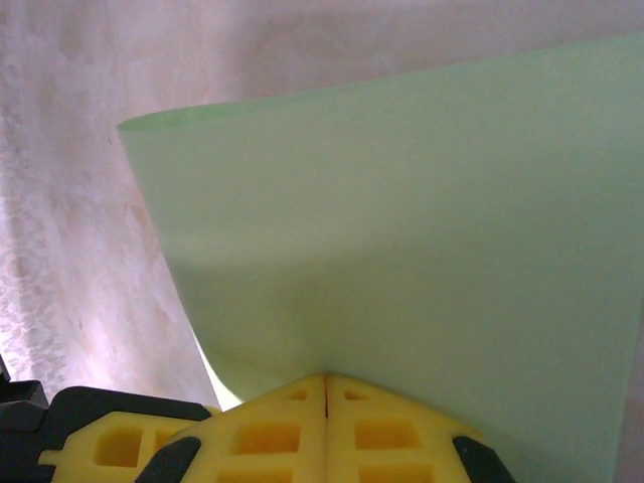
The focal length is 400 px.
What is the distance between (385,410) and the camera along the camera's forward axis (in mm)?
73

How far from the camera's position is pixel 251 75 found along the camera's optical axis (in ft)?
0.30

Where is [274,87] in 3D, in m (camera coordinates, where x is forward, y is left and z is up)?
(0.086, 0.010, 0.035)

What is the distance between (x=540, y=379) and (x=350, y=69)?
6.2 cm

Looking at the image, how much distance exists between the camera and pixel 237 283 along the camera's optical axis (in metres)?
0.10

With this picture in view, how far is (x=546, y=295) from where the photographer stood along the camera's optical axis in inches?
2.27

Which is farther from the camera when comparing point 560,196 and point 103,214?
point 103,214

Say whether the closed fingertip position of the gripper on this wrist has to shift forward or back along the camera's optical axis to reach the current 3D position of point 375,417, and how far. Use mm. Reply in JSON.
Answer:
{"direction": "back", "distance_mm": 22}

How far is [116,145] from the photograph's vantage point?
14.2cm

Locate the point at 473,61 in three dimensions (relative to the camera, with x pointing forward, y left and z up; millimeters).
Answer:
(58, -22, 27)

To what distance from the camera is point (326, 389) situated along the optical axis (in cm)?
8.1

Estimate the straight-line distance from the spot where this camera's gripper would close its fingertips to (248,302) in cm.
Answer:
3.0

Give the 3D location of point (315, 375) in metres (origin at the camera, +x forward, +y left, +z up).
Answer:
(0.089, 0.002, -0.029)

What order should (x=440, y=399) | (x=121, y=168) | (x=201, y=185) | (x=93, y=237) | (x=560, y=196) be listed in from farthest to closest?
(x=93, y=237) → (x=121, y=168) → (x=201, y=185) → (x=440, y=399) → (x=560, y=196)

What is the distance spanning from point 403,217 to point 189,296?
0.08m

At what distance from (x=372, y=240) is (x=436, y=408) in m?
0.04

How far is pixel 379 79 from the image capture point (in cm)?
6.7

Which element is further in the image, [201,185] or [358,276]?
[201,185]

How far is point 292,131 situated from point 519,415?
65mm

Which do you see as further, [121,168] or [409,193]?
[121,168]

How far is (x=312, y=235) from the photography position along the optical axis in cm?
8.1

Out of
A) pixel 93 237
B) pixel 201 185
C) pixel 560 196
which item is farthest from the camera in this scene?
pixel 93 237

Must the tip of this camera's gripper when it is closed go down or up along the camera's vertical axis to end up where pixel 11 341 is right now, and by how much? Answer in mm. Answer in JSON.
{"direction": "down", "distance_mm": 54}

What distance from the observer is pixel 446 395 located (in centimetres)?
7.3

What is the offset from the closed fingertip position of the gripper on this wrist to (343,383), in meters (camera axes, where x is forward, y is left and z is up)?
(-0.009, -0.004, 0.006)

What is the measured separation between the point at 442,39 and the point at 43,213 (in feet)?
0.77

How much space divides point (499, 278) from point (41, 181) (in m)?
0.23
